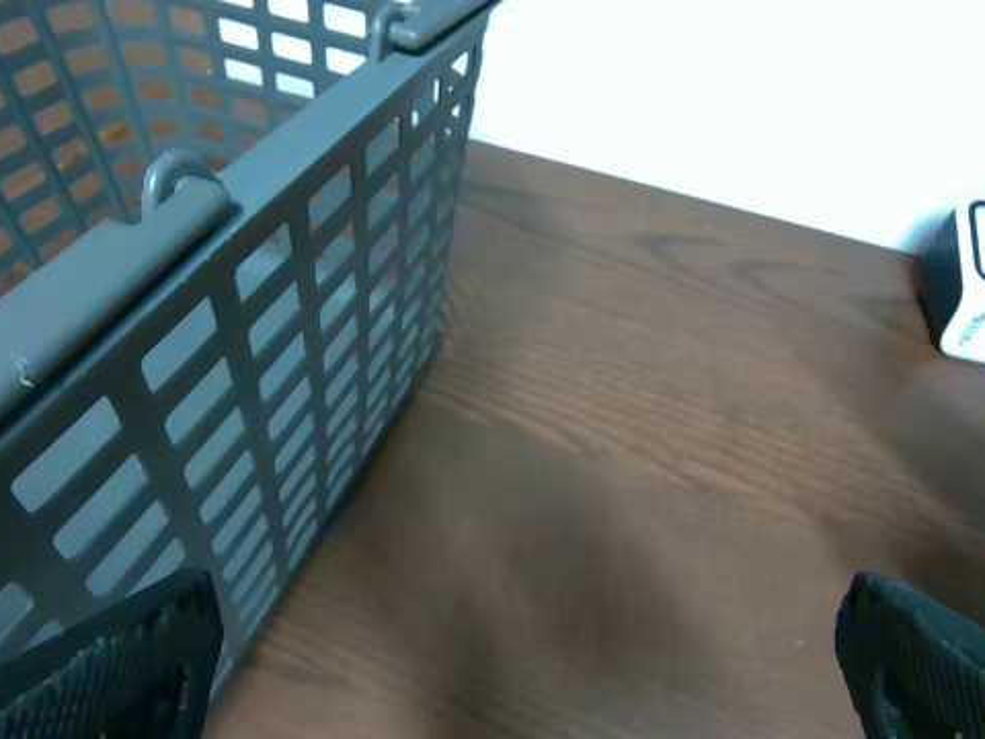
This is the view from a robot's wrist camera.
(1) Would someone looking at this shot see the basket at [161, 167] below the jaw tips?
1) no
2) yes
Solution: 1)
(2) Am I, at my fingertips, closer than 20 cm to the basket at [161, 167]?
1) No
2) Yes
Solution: 2)
